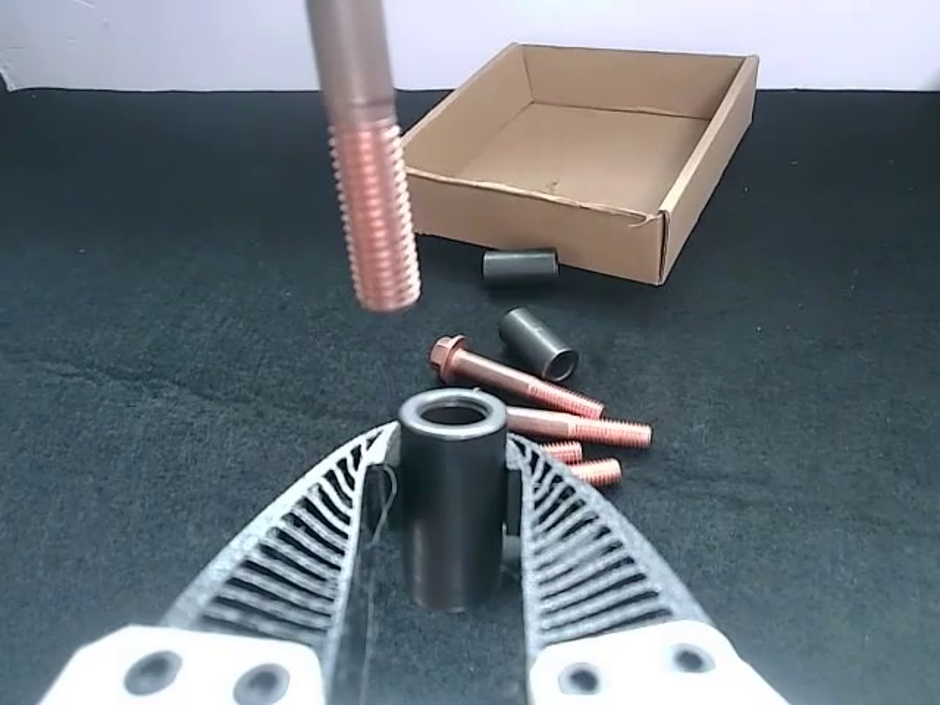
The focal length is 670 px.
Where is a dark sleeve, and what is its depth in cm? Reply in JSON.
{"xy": [451, 507], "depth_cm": 12.1}
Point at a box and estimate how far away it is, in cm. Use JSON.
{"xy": [588, 140], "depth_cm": 41.1}
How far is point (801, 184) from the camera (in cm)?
36.6
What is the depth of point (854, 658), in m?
0.198
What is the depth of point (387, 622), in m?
0.228
